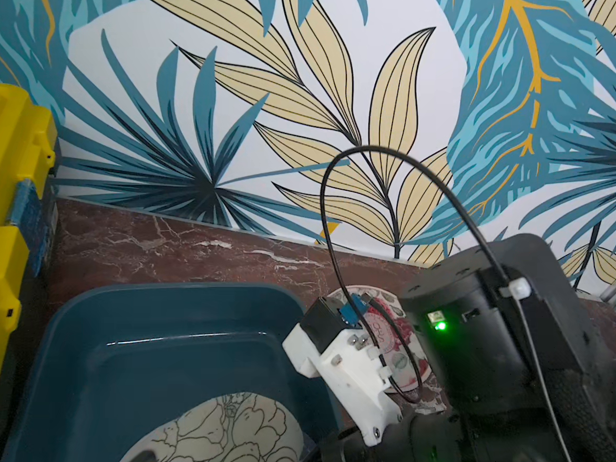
**hey which is further back, the spot at pixel (24, 9) or the spot at pixel (149, 321)**
the spot at pixel (24, 9)

**From the camera, how far is the spot at pixel (168, 326) (cm)?**
41.3 cm

**The spot at pixel (276, 184) is it farther from camera than the spot at pixel (137, 59)?**
yes

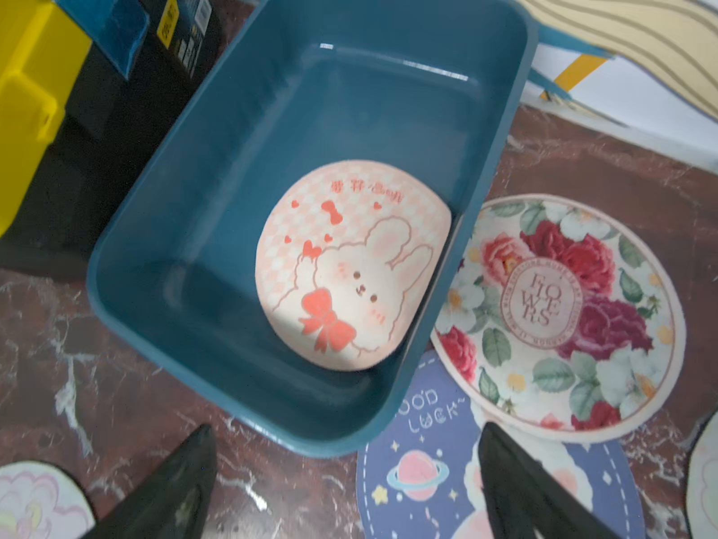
**hey which is further back, the navy round planet coaster at (425, 470) or the spot at pixel (344, 241)**
the spot at pixel (344, 241)

**From the camera, how far is the rose-print coaster at (564, 312) (cm)?**
23.9 cm

**The spot at pixel (274, 29) is it farther from camera than the spot at pixel (260, 519)?**
yes

